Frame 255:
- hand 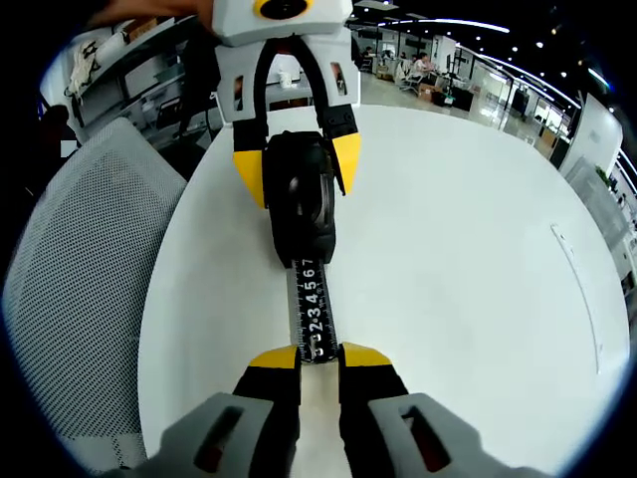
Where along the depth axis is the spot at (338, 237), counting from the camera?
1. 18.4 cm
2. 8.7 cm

1. 18.4 cm

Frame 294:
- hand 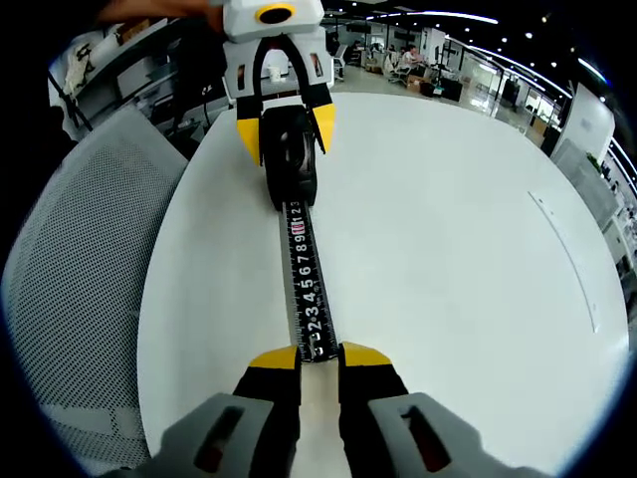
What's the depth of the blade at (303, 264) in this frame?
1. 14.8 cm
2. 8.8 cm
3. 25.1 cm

1. 14.8 cm

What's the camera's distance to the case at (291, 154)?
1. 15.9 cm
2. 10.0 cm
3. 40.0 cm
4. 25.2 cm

1. 15.9 cm

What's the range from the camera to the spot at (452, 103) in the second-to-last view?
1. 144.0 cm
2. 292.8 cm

2. 292.8 cm

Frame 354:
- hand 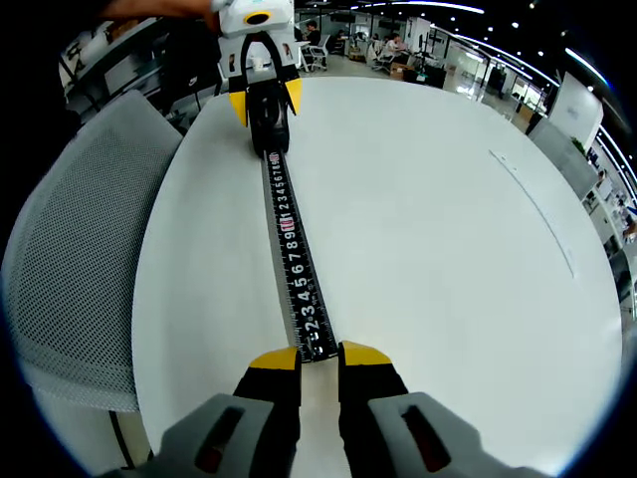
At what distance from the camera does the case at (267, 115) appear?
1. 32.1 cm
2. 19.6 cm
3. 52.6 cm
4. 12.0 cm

2. 19.6 cm

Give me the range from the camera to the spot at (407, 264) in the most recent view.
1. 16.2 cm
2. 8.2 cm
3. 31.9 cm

1. 16.2 cm

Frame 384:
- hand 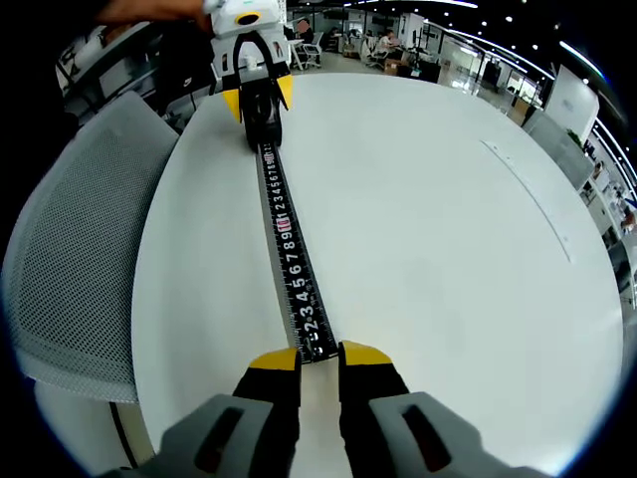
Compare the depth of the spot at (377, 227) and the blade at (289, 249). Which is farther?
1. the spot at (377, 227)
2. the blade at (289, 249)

1. the spot at (377, 227)

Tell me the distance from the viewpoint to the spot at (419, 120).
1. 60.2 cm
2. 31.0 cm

2. 31.0 cm

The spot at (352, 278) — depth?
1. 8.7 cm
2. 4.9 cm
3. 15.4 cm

3. 15.4 cm

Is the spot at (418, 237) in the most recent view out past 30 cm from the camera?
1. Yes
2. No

2. No

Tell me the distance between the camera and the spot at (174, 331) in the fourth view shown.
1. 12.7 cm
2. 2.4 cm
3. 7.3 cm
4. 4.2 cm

1. 12.7 cm

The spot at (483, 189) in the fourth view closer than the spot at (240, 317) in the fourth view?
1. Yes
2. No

2. No

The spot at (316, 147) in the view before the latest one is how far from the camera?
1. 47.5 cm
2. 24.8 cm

2. 24.8 cm

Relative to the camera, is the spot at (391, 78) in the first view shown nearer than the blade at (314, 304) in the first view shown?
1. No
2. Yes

1. No

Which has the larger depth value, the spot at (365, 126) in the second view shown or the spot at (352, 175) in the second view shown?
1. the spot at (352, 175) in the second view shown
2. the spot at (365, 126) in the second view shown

2. the spot at (365, 126) in the second view shown

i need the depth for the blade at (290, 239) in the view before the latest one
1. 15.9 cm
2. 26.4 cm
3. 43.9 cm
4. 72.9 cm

1. 15.9 cm

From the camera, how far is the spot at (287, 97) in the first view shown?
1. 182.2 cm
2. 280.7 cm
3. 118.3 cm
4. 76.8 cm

4. 76.8 cm

